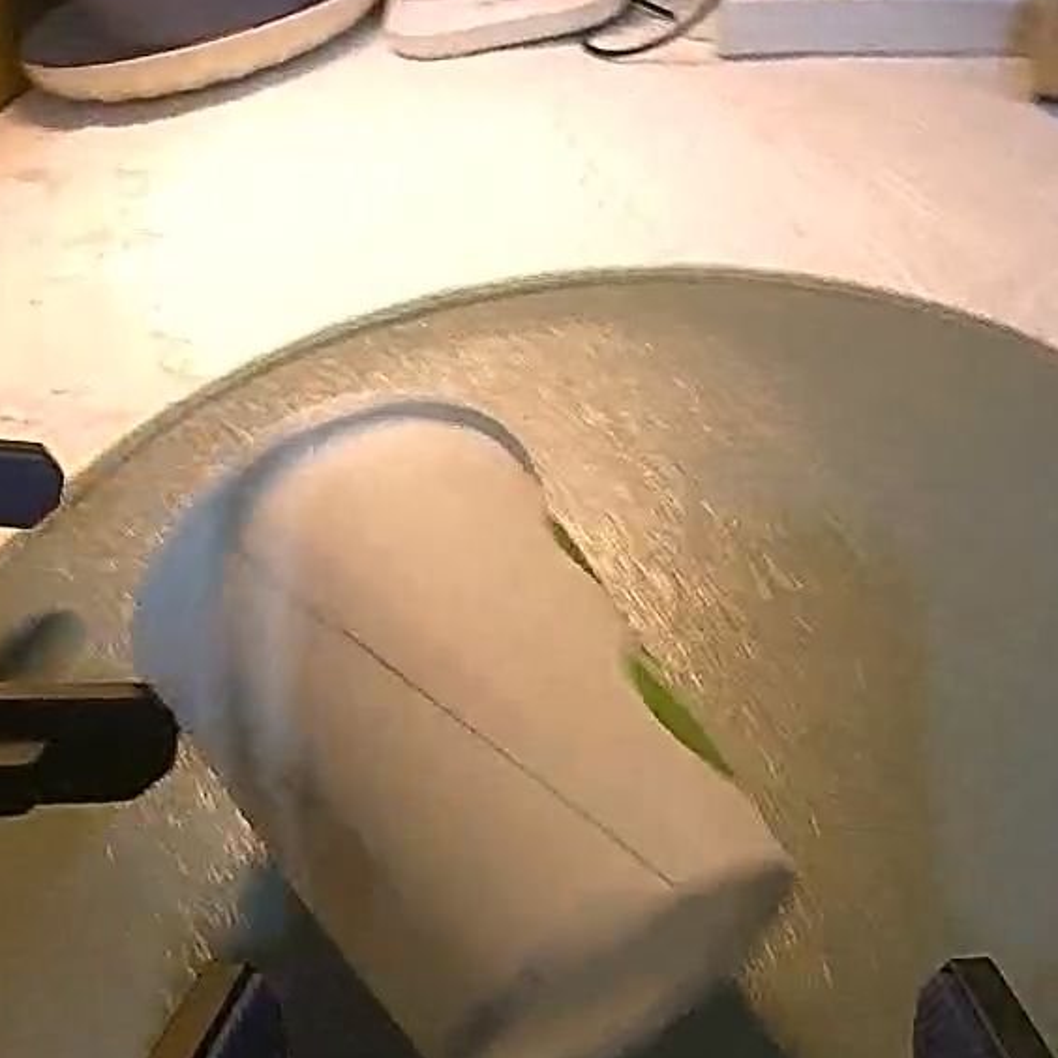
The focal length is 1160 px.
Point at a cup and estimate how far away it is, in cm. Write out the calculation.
Position in the image: (368, 623)
Opposite edges: (257, 456), (661, 1030)
Apparent size = sqrt((661 - 257)^2 + (1030 - 456)^2) = 702 px
Physical size: about 9.1 cm
Distance = focal length * physical size / apparent size = 1160 * 9.1 / 702 = 15.0 cm
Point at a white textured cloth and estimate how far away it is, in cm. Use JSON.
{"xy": [368, 175], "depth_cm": 36.0}
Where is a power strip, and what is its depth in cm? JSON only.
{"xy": [858, 6], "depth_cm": 38.9}
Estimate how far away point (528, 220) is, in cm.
33.0
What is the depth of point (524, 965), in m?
0.12
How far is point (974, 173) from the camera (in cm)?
33.5
